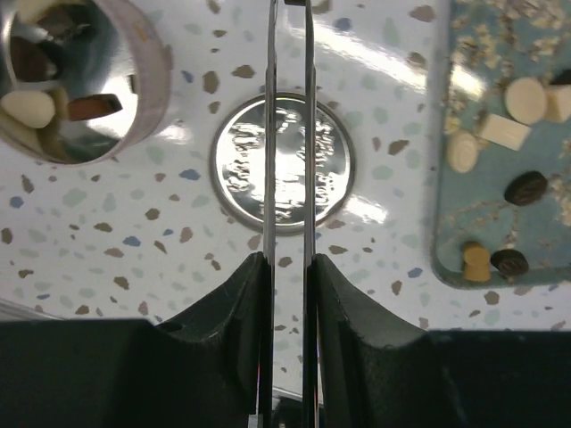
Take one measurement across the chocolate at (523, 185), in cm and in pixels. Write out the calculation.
Actual size ≈ 2.8 cm
Edge pixels: (518, 176), (533, 202)
Size in pixels = √((533 − 518)² + (202 − 176)²) = 30 px
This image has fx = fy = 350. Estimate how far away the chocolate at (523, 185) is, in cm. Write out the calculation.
Distance = focal length × actual size / size in pixels = 350 × 2.8 / 30 = 32.7 cm
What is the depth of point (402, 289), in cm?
38.8
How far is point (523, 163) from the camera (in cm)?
32.0
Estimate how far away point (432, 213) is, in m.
0.350
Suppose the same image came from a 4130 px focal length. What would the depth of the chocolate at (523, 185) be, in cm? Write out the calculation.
Distance = focal length × actual size / size in pixels = 4130 × 2.8 / 30 = 385.5 cm
